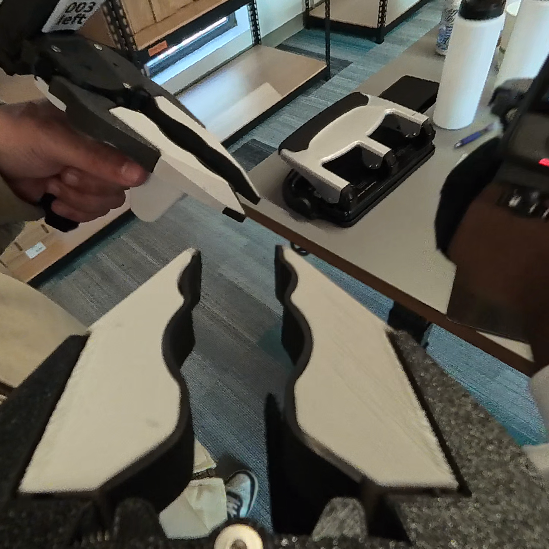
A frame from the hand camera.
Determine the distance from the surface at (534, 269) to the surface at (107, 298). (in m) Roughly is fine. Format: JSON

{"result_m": 1.68}

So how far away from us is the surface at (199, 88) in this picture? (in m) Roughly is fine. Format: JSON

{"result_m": 2.51}

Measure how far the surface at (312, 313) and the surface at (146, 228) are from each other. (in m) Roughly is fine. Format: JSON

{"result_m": 1.93}

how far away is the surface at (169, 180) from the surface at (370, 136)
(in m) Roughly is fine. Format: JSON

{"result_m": 0.62}

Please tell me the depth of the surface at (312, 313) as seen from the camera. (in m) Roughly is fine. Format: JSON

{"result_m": 0.10}

